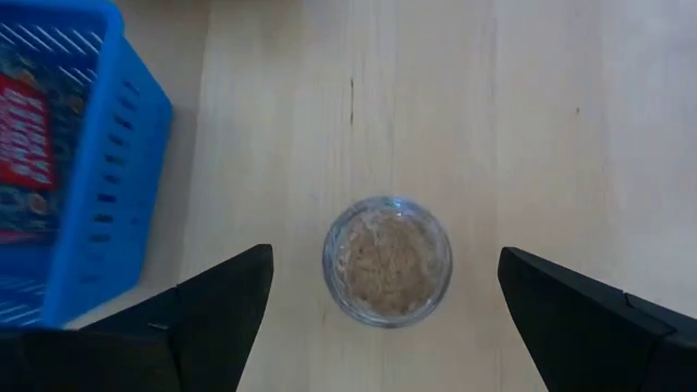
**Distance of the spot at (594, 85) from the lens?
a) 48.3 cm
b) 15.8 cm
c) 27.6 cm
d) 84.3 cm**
b

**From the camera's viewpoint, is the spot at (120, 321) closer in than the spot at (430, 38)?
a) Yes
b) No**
a

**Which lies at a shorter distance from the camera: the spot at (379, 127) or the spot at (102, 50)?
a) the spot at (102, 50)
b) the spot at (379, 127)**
a

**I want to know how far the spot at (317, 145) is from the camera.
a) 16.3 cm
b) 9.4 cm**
a

